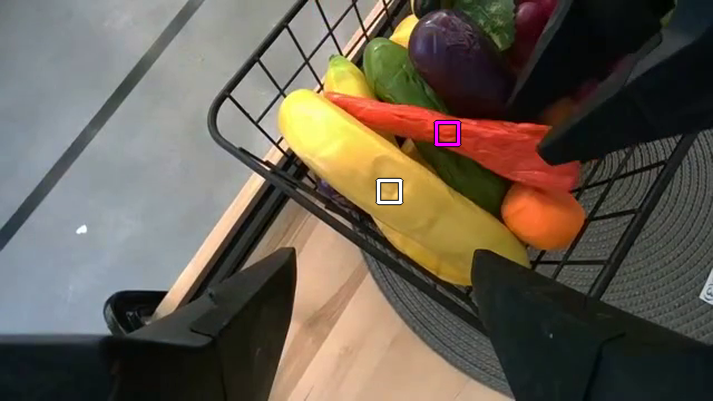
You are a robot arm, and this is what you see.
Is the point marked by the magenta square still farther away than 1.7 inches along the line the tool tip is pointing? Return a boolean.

true

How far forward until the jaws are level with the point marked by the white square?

2.8 inches

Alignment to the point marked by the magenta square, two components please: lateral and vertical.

right by 1.4 inches, then up by 1.0 inches

